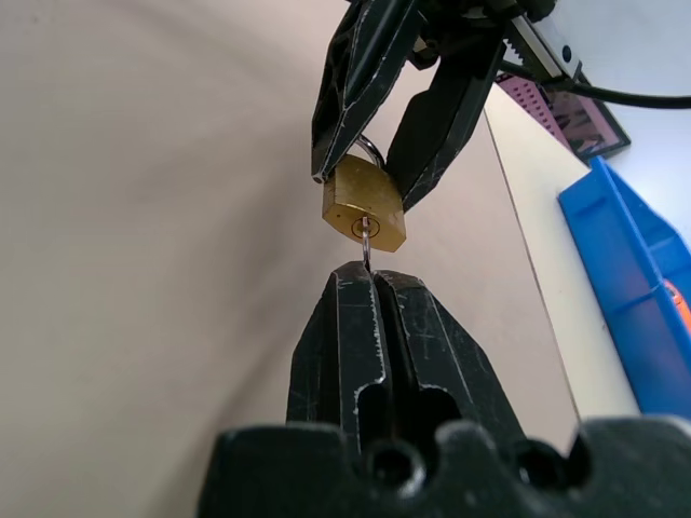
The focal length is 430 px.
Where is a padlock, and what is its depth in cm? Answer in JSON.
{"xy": [358, 189], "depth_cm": 12.8}
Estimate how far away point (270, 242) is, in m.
0.173
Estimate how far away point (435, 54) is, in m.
0.161
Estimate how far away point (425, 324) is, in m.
0.070
